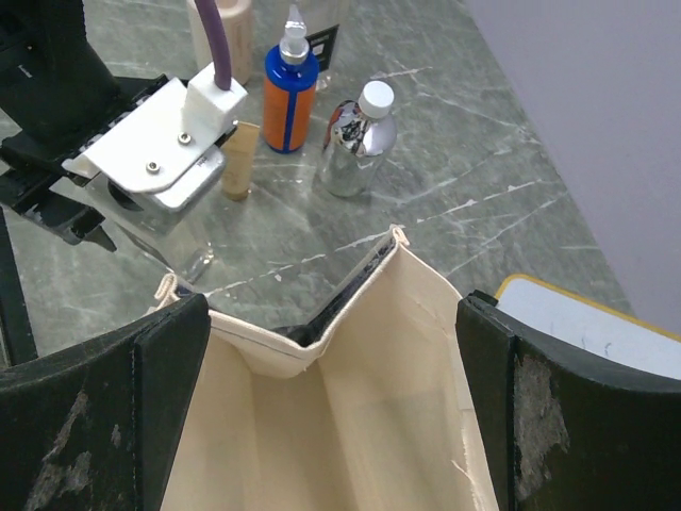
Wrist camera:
How far should the hand move laterally to line up with the canvas bag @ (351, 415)? 0.6 centimetres to the right
How much approach distance remains between the fingertips and the canvas bag? 5.3 centimetres
